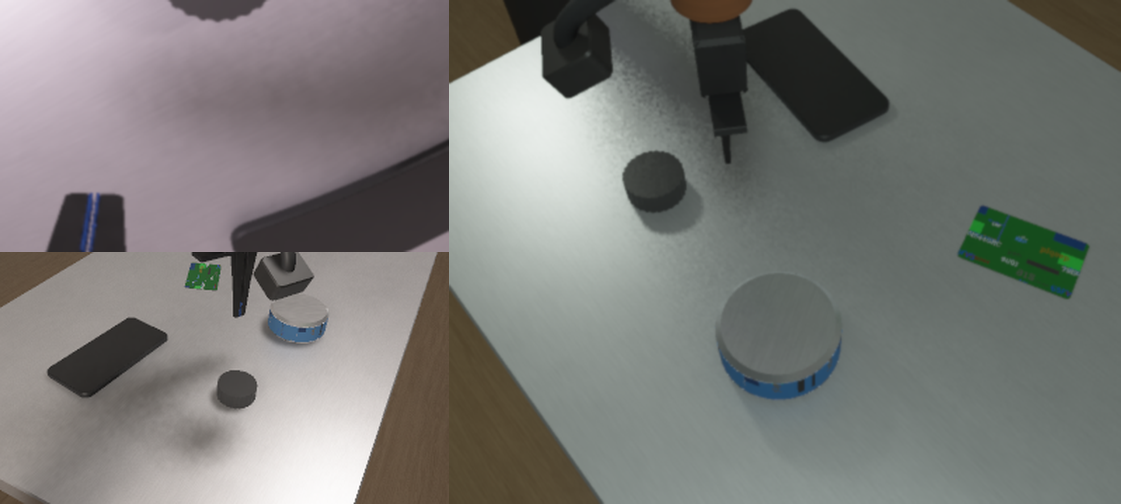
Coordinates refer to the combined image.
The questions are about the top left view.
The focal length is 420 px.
[request] So how far away from us is the point at (x=143, y=164) in this picture?
a) 0.092m b) 0.189m
[reply] b) 0.189m
[request] i need the depth for the phone seen at (x=361, y=222)
a) 0.224m b) 0.401m
[reply] a) 0.224m
[request] Looking at this photo, would you say the point at (x=145, y=156) is nearer to the camera than the point at (x=145, y=55)?
a) Yes b) No
[reply] b) No
[request] Say the depth of the point at (x=292, y=35).
a) 0.094m b) 0.170m
[reply] b) 0.170m
[request] How far is the point at (x=313, y=121) from me, looking through this camera?
a) 0.102m b) 0.363m c) 0.193m
[reply] c) 0.193m
[request] How much further away from here is the point at (x=318, y=182) than the point at (x=15, y=33)?
a) 0.065m b) 0.039m
[reply] a) 0.065m
